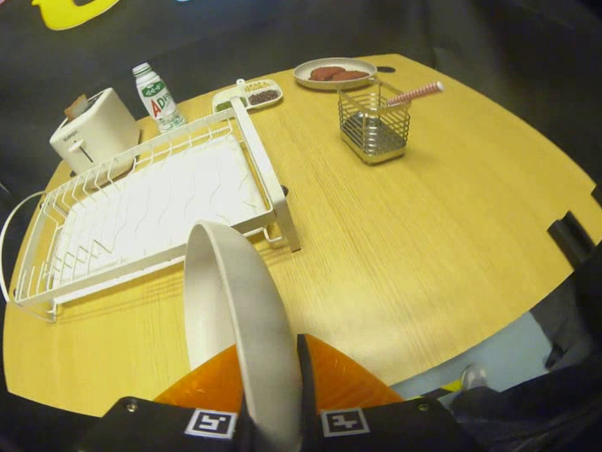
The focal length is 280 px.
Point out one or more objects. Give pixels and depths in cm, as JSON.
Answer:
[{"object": "little tray", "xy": [248, 95], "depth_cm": 52.9}, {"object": "table", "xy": [455, 227], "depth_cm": 27.2}, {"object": "spoon", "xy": [413, 94], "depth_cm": 26.2}, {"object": "dish rack", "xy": [140, 210], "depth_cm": 36.2}, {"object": "toaster", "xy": [94, 131], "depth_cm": 36.0}, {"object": "small bottle", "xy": [157, 96], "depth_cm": 42.8}]

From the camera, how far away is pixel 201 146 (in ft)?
1.462

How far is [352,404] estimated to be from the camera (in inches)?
2.91

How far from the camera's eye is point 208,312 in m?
0.206

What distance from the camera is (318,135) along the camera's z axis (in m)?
0.419

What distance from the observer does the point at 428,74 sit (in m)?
0.560

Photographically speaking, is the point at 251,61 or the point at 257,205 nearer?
the point at 257,205

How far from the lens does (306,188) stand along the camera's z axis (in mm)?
340

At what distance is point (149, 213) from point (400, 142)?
1.187 feet

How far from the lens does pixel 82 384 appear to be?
0.188 metres

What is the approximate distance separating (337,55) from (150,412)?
1056 mm

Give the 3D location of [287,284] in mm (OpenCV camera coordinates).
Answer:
(-12, 63, 256)

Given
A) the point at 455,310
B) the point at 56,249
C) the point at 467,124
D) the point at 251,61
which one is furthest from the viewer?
the point at 251,61

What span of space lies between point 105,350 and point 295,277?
23.3cm

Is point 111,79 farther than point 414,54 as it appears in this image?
No

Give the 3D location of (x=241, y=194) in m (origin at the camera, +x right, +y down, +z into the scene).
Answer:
(-0.076, -0.047, 0.350)

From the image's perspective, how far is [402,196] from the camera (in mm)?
311

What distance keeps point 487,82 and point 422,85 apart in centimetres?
48.6
